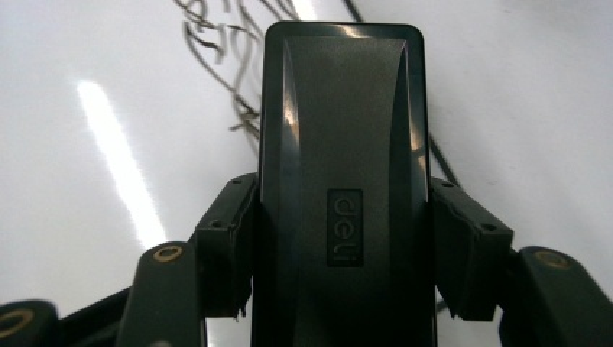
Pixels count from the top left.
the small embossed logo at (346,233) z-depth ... 0.07 m.
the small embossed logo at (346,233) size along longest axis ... 0.02 m.
